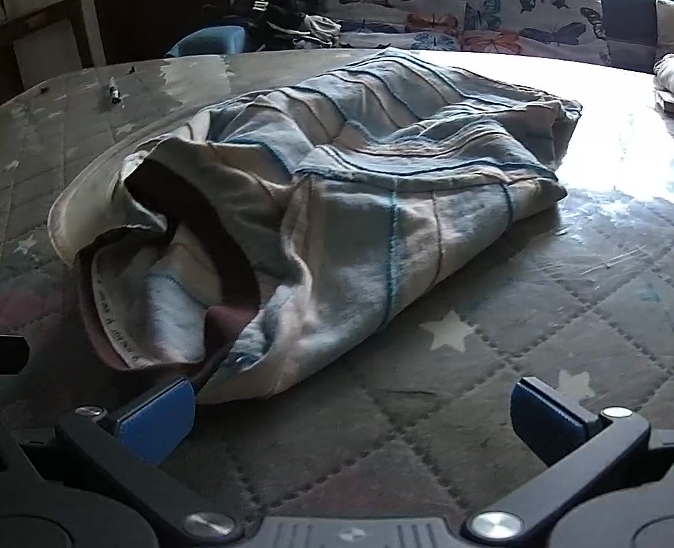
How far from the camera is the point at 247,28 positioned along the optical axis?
4.922 ft

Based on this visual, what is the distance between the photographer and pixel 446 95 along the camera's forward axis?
36.5 cm

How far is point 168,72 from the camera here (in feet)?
2.026

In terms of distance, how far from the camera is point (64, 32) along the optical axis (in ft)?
7.364

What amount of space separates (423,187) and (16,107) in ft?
2.347

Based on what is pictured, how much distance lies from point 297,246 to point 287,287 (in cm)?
2.0

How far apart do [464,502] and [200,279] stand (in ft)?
0.417

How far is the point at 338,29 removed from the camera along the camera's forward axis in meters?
1.597

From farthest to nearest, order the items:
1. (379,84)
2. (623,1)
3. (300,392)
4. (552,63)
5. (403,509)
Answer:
(623,1), (552,63), (379,84), (300,392), (403,509)

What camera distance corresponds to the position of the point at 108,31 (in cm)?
229.4

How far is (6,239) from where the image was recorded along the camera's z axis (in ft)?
1.000

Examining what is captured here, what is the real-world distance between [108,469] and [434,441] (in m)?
0.121

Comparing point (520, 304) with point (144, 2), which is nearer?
point (520, 304)

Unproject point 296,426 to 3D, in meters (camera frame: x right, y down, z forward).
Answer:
(-0.015, 0.056, 0.173)

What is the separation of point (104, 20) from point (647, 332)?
2.905m

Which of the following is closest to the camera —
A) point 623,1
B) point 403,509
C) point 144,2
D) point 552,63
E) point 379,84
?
point 403,509

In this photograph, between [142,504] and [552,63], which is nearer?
[142,504]

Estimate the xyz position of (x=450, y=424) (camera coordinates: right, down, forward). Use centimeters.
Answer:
(4.0, 5.4, 16.7)

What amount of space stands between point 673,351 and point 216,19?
1.762 metres

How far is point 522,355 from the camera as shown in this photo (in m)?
0.189

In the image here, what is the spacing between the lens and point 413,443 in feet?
0.534

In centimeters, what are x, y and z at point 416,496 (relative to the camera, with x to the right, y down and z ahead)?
(2.5, 7.3, 14.6)

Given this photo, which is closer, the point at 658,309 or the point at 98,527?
the point at 98,527
